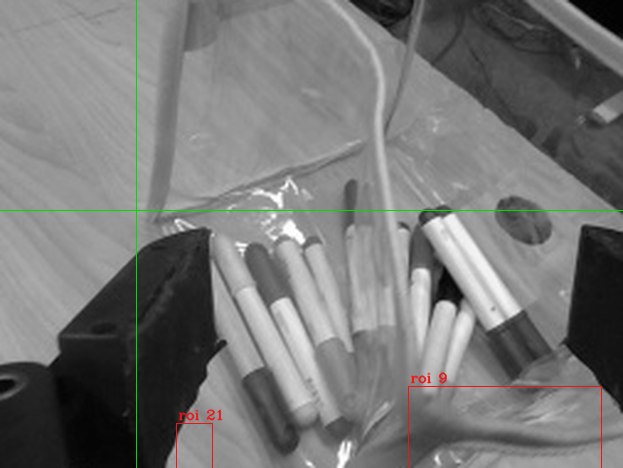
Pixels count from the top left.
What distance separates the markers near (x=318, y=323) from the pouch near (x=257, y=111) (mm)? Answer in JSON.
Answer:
{"answer_mm": 207}
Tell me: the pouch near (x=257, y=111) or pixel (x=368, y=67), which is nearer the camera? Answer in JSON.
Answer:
{"answer": "pixel (x=368, y=67)"}
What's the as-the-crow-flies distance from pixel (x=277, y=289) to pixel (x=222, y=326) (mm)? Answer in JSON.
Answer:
{"answer_mm": 40}
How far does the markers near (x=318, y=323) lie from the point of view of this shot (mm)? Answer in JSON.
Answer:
{"answer_mm": 325}
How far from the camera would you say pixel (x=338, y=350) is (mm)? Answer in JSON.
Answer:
{"answer_mm": 312}
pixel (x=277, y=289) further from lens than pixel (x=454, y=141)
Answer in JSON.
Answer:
{"answer": false}
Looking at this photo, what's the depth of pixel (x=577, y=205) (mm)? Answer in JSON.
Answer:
{"answer_mm": 447}
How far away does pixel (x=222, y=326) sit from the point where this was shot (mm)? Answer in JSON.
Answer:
{"answer_mm": 324}
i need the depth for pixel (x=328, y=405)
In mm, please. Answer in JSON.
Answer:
{"answer_mm": 303}
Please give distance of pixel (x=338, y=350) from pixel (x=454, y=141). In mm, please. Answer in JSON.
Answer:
{"answer_mm": 245}
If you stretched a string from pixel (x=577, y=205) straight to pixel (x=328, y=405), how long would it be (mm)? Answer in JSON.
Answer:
{"answer_mm": 289}
